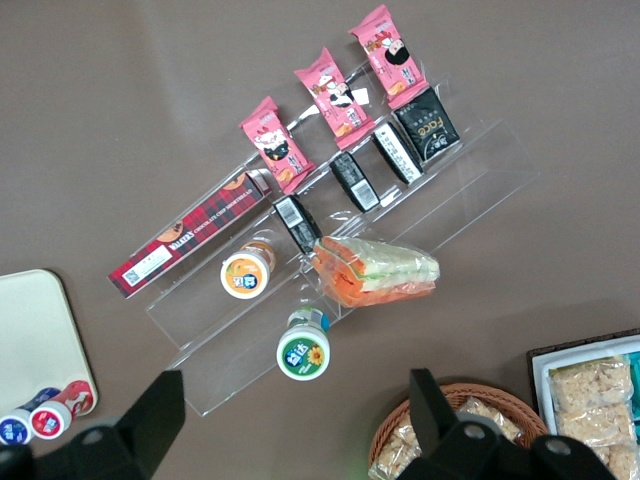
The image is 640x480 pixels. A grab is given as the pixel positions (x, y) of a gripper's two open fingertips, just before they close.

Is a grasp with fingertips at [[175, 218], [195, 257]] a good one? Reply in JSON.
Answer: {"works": true}

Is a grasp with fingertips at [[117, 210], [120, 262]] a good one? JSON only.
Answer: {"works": false, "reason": "finger_hits_object"}

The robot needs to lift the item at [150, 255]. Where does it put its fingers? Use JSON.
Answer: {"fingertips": [[177, 215], [206, 252]]}

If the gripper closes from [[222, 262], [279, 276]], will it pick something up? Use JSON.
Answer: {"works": true}

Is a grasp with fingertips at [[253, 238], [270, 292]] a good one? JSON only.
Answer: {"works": true}

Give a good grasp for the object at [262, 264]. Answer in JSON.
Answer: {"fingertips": [[227, 249], [273, 289]]}

